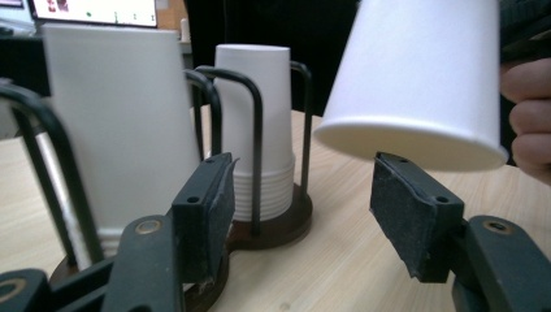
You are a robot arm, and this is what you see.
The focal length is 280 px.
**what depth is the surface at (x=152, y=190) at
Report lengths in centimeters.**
about 13.7 centimeters

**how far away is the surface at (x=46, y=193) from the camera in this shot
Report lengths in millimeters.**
about 160 millimeters

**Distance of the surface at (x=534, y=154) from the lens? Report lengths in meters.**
about 0.146 meters

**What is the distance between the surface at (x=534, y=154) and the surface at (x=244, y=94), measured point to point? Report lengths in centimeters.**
about 16.9 centimeters

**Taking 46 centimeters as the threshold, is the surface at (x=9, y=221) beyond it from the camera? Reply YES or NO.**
NO

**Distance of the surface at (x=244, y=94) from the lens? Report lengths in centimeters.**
about 19.5 centimeters

